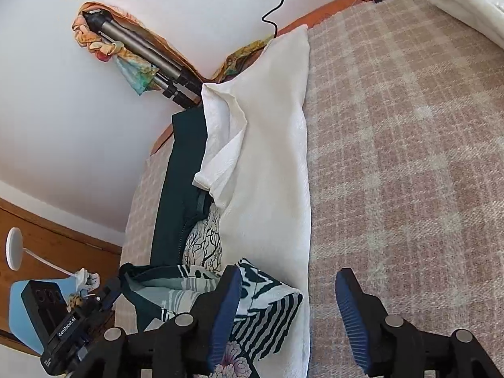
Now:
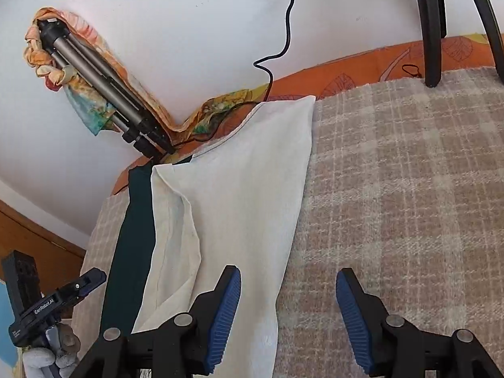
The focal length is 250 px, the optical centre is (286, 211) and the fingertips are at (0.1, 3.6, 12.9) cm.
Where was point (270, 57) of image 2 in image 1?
[272, 10]
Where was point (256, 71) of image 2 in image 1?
[264, 24]
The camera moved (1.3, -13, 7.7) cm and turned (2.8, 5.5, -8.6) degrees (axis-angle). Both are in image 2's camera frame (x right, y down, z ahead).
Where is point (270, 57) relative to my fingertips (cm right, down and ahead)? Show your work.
In image 1: (272, 10)
Lens distortion: too large to triangulate
Depth ≈ 24.1 cm
Right of the camera ≈ -1.8 cm
Down from the camera ≈ -17.3 cm
Offset = (right, down, depth) - fingertips = (-1.8, -17.3, 24.1) - (0.1, 3.6, 12.9) = (-1.9, -20.9, 11.2) cm
Would closing now pinch that exact spot? no
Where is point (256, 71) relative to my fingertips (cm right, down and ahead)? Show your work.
In image 1: (264, 24)
Lens distortion: too large to triangulate
Depth ≈ 27.2 cm
Right of the camera ≈ -3.7 cm
Down from the camera ≈ -17.3 cm
Offset = (right, down, depth) - fingertips = (-3.7, -17.3, 27.2) - (0.1, 3.6, 12.9) = (-3.8, -20.9, 14.3) cm
Would closing now pinch that exact spot? no
